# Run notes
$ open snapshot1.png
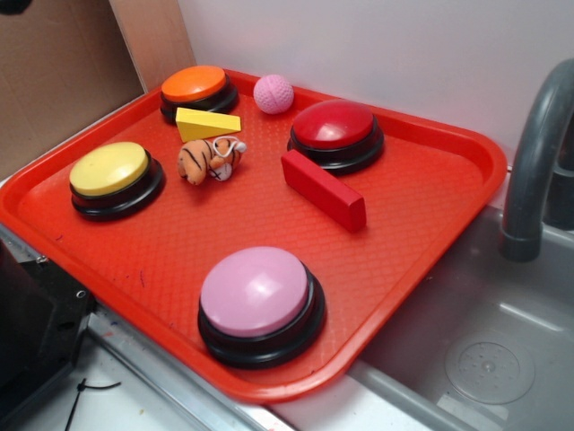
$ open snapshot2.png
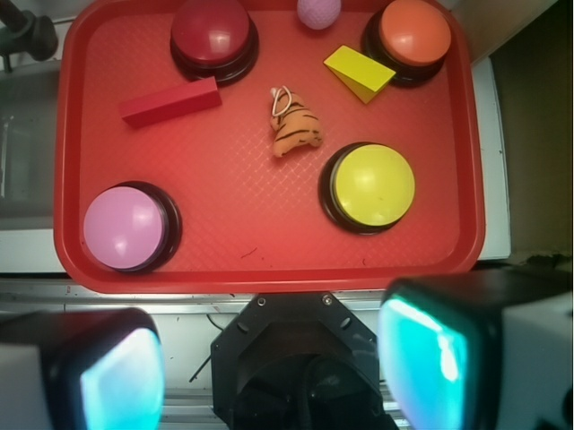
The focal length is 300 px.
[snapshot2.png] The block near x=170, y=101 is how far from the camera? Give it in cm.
26.7 cm
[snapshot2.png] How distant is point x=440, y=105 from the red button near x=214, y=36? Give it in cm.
23.5 cm
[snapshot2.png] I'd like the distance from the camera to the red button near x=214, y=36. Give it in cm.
26.2 cm
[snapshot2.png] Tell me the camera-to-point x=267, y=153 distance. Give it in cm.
29.0 cm
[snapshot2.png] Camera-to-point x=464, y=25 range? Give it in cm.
28.4 cm
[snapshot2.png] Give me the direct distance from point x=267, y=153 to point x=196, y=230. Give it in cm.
10.2 cm
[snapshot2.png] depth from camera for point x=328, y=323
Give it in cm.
26.4 cm
